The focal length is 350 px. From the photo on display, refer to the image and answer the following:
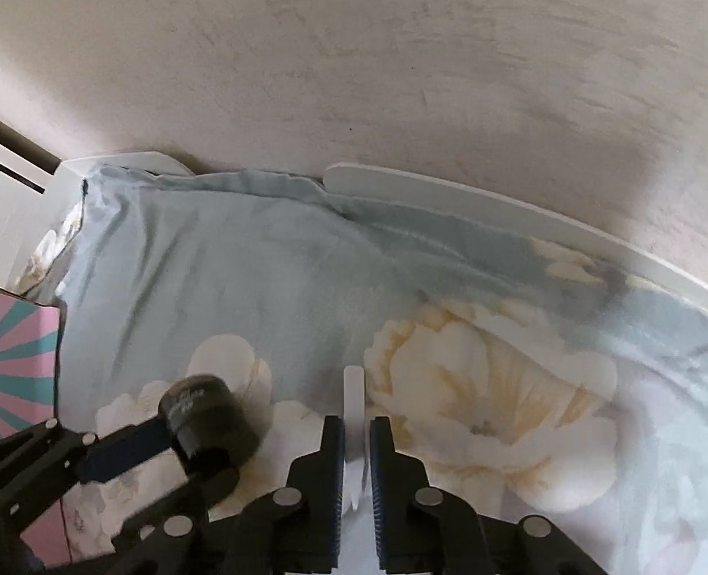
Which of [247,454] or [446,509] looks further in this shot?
[247,454]

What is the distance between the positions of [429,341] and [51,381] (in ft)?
0.905

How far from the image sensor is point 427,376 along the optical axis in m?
0.105

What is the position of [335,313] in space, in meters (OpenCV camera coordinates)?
(-0.006, 0.009, 0.117)

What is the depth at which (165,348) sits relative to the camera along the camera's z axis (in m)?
0.138

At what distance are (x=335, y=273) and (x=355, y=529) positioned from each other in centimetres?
8.6

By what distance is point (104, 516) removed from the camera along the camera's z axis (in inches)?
4.71

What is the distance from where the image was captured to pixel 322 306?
119 mm

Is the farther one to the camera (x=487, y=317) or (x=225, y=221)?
(x=225, y=221)

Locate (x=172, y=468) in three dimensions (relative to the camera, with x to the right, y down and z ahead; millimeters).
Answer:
(-76, 73, 119)

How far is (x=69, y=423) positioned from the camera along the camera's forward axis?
0.171m

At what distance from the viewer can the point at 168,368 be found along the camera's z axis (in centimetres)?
13.5

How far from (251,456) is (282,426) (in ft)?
0.057

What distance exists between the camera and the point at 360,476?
102 mm

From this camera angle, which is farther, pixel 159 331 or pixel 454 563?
pixel 159 331

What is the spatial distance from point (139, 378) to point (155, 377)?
1.2 centimetres

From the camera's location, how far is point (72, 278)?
22.3cm

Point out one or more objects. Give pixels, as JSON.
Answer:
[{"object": "pale textured wall", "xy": [413, 90]}, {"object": "white table", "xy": [469, 191]}]
